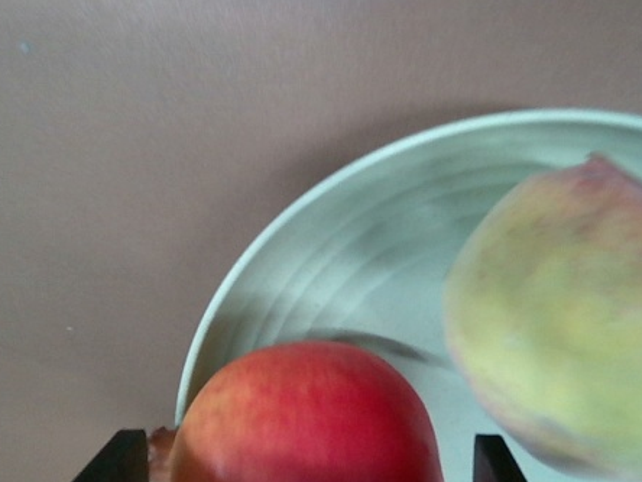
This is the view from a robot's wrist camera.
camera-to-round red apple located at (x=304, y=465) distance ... 13.4 centimeters.
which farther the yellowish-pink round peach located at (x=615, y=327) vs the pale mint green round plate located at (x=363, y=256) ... The pale mint green round plate.
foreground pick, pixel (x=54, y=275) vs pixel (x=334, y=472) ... Pixel (x=334, y=472).
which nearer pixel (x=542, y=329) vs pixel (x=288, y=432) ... Pixel (x=542, y=329).
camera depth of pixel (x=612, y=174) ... 12.5 centimeters.
